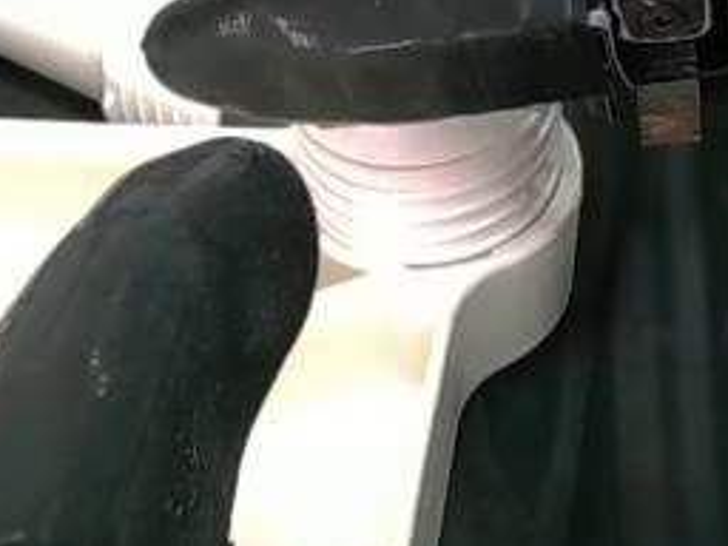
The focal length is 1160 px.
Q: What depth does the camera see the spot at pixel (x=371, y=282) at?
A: around 214mm
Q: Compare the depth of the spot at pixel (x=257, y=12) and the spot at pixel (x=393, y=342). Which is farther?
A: the spot at pixel (x=393, y=342)
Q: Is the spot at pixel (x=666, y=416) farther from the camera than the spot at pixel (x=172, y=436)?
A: yes
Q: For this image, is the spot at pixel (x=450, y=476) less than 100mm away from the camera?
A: no
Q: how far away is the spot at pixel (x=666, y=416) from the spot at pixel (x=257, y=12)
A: around 119mm
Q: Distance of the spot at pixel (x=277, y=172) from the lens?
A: around 95mm
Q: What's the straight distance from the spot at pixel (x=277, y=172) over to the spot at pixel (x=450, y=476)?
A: around 138mm
